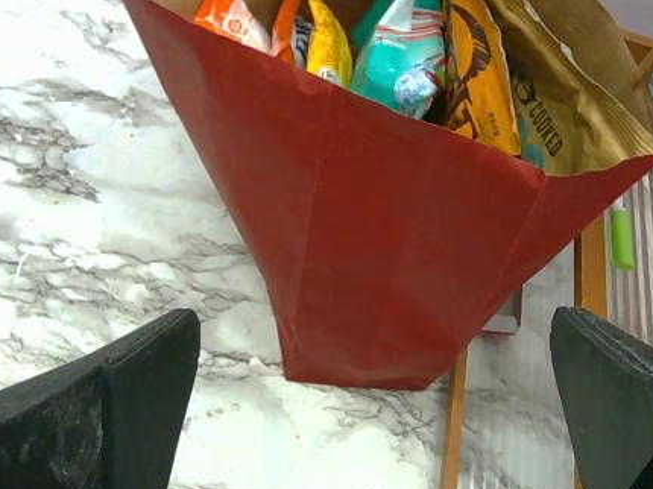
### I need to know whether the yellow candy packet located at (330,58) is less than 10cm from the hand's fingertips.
No

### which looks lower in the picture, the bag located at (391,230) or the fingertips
The fingertips

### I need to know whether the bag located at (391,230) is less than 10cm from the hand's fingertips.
No

